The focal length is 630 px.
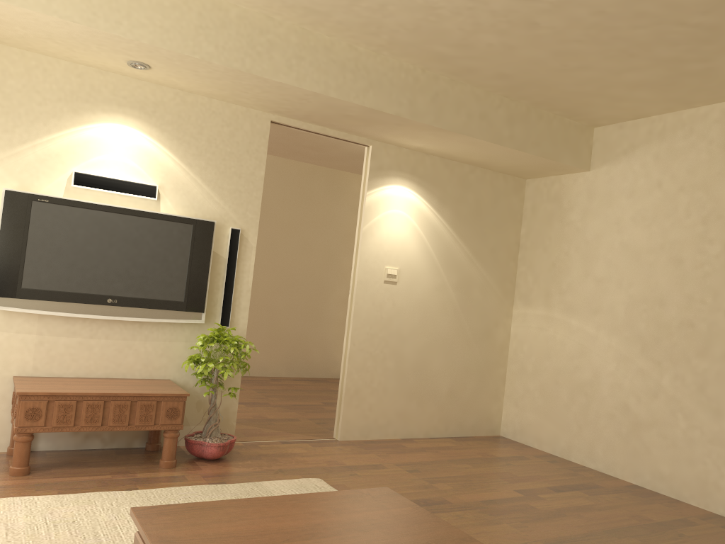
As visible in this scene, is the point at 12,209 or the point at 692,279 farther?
the point at 692,279

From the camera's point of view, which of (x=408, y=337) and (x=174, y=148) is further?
(x=408, y=337)

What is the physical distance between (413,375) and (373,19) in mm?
3119

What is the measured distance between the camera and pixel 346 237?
9054 millimetres

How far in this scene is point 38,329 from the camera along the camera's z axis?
4.15 metres

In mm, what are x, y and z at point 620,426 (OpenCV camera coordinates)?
(2123, 1267, 5166)

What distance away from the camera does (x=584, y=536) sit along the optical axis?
3.69 meters

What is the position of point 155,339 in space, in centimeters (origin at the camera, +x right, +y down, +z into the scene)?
(-150, 49, 454)

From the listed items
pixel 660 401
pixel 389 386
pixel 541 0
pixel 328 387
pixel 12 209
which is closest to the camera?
pixel 541 0

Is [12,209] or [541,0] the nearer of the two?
[541,0]

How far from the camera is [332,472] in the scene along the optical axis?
174 inches

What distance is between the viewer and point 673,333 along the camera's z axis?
4860 millimetres

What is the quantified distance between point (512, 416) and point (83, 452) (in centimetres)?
389

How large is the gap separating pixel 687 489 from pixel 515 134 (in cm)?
304

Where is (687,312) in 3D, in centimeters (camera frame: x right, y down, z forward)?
(248, 31, 478)

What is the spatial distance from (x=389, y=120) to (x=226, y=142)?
1.25 meters

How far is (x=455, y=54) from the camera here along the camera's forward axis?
14.4ft

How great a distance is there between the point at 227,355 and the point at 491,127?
2.77 m

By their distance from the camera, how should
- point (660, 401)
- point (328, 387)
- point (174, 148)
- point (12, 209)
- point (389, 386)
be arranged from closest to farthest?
point (12, 209), point (174, 148), point (660, 401), point (389, 386), point (328, 387)

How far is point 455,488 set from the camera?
14.3 ft

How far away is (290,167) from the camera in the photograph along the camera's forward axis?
857 cm

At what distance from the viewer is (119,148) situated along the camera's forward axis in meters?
4.37

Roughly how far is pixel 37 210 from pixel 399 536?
319cm
